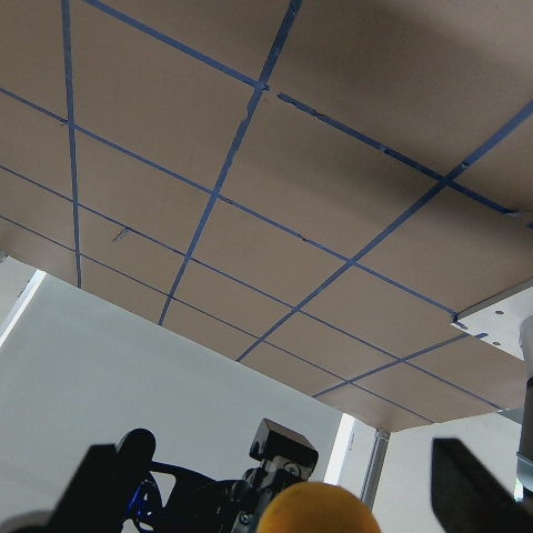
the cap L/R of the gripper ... right
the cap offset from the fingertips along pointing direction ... 5.2 cm
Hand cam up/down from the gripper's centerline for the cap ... down
